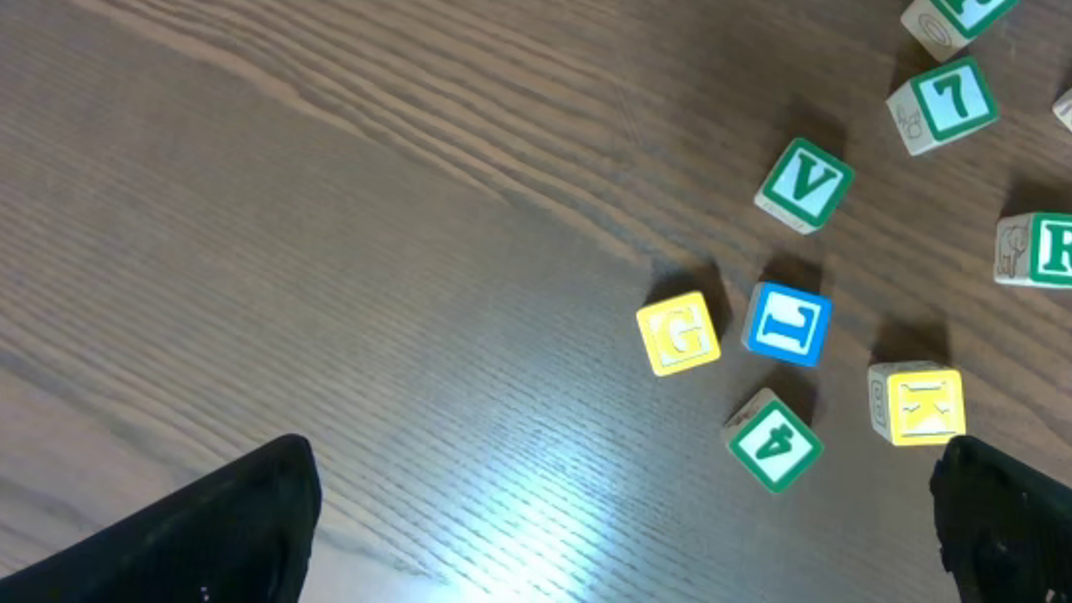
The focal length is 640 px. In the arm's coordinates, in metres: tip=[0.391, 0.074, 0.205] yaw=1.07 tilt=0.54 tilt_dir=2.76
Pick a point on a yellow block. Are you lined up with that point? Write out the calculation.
Yellow block: at (674, 320)
Going straight down, the gripper lands at: (645, 359)
Offset right in the image ~ 0.012 m
Offset up in the image ~ 0.017 m
Image right, in the arm's axes = (cos(yaw), sin(yaw)) = (cos(1.07), sin(1.07)) = (0.480, 0.877)
Image up, in the arm's axes = (-sin(yaw), cos(yaw)) = (-0.877, 0.480)
Move = offset right * image right + offset up * image up = 0.012 * (0.480, 0.877) + 0.017 * (-0.877, 0.480) = (-0.009, 0.019) m
New position = tip + move = (0.391, 0.074) + (-0.009, 0.019) = (0.382, 0.093) m
Distance to move = sqrt((-0.009)**2 + 0.019**2) = 0.021 m
Lined up (within 0.02 m)? 0.021 >= 0.02, so no
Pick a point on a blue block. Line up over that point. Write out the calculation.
Blue block: at (787, 318)
Going straight down, the gripper lands at: (645, 359)
Offset right in the image ~ 0.060 m
Offset up in the image ~ 0.018 m
Image right, in the arm's axes = (cos(yaw), sin(yaw)) = (cos(1.07), sin(1.07)) = (0.480, 0.877)
Image up, in the arm's axes = (-sin(yaw), cos(yaw)) = (-0.877, 0.480)
Move = offset right * image right + offset up * image up = 0.060 * (0.480, 0.877) + 0.018 * (-0.877, 0.480) = (0.013, 0.061) m
New position = tip + move = (0.391, 0.074) + (0.013, 0.061) = (0.404, 0.135) m
Distance to move = sqrt(0.013**2 + 0.061**2) = 0.062 m
Lined up to begin with (within 0.02 m)? 0.062 >= 0.02, so no
